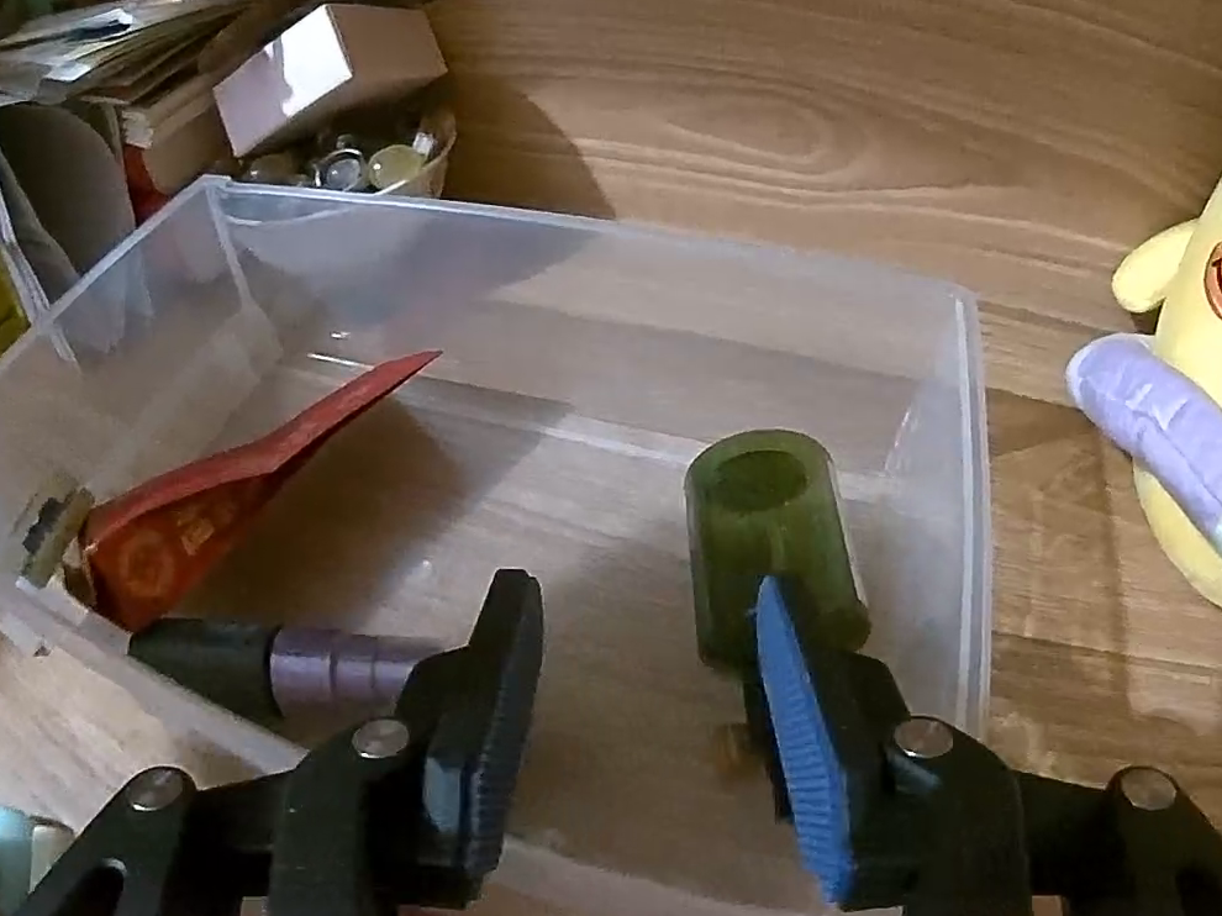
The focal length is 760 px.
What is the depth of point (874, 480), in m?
0.237
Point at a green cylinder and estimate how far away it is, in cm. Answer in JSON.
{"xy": [763, 504], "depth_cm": 17.9}
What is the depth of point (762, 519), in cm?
17.7
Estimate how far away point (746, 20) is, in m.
0.261
